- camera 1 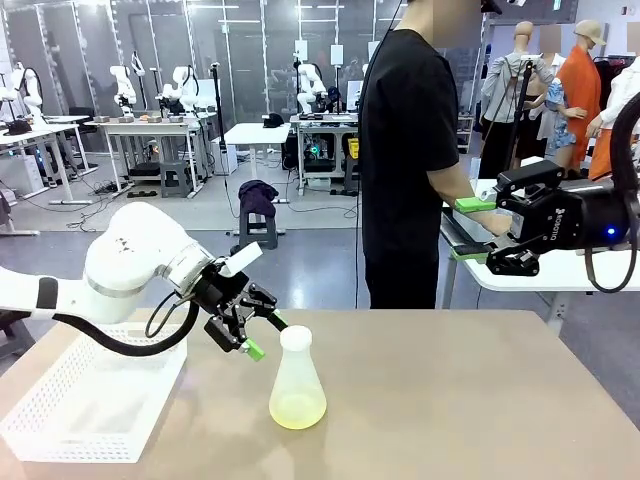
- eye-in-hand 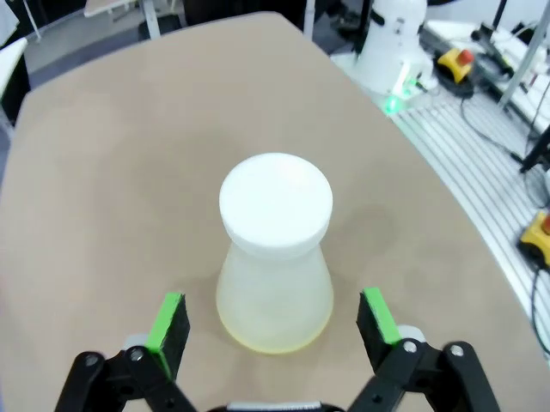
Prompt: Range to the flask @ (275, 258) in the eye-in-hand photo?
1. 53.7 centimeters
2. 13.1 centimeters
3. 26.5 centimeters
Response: 2. 13.1 centimeters

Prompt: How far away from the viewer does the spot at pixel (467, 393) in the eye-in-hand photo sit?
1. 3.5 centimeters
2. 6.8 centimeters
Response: 2. 6.8 centimeters

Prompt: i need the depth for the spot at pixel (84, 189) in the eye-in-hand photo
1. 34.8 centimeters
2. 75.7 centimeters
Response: 1. 34.8 centimeters

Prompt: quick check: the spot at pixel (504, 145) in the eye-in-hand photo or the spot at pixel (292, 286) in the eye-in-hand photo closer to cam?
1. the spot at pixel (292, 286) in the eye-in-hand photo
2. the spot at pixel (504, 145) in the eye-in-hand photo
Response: 1. the spot at pixel (292, 286) in the eye-in-hand photo

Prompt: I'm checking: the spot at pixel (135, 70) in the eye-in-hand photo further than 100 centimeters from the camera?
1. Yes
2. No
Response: 2. No

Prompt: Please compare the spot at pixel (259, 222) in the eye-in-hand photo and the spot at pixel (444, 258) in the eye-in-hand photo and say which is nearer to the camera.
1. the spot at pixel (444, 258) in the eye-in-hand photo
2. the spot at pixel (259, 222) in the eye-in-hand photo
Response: 2. the spot at pixel (259, 222) in the eye-in-hand photo

